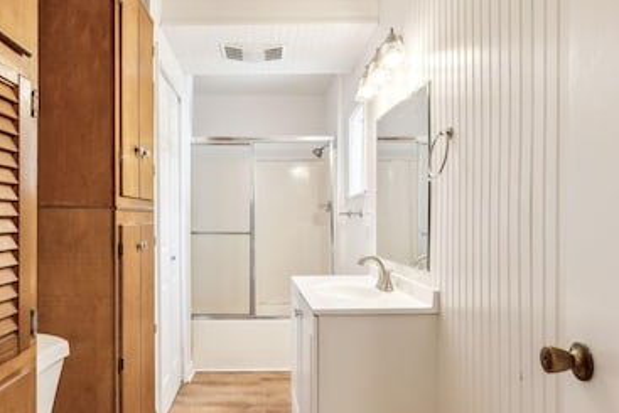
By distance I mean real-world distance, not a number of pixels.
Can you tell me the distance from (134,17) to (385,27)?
4.61 feet

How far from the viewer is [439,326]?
2.07m

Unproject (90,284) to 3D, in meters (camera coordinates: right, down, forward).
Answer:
(-0.77, 0.27, 1.82)

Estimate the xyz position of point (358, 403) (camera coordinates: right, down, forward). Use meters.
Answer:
(0.18, 0.74, 2.04)

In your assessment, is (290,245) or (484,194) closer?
(484,194)

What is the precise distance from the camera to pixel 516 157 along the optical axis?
1444 mm

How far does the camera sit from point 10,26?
0.90 m

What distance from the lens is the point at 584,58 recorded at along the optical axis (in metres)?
1.00

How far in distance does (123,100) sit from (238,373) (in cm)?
265

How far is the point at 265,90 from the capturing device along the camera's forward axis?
4.82 meters

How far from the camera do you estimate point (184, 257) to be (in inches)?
146

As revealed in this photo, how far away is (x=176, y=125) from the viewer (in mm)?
3541

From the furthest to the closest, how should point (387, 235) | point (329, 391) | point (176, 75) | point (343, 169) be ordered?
1. point (343, 169)
2. point (176, 75)
3. point (387, 235)
4. point (329, 391)

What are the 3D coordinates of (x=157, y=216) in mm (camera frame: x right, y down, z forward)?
(-809, 54, 2808)

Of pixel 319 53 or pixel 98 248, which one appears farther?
pixel 319 53

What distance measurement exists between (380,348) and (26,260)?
4.67 feet

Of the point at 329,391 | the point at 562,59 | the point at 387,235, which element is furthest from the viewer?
the point at 387,235

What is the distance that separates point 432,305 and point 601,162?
1220mm

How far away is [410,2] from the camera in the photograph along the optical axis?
8.11 ft

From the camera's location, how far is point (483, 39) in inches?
65.6

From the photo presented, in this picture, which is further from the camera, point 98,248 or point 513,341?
point 98,248

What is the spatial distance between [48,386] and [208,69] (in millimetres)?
2837

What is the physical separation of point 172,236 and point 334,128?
174 centimetres
